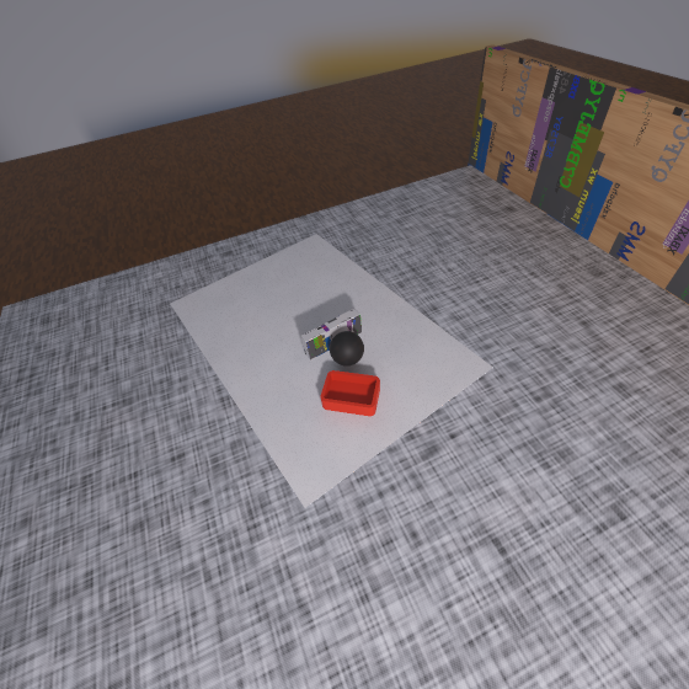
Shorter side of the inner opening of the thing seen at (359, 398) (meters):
0.048
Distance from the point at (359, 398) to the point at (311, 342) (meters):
0.120
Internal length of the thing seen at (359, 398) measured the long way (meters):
0.073
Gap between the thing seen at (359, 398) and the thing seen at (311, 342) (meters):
0.056
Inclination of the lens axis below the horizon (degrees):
48
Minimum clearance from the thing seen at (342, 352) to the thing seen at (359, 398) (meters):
0.015
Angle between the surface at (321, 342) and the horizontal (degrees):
89
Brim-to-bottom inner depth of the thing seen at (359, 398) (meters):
0.019
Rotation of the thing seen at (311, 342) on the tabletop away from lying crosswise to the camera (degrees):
33
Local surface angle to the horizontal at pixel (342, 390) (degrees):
0
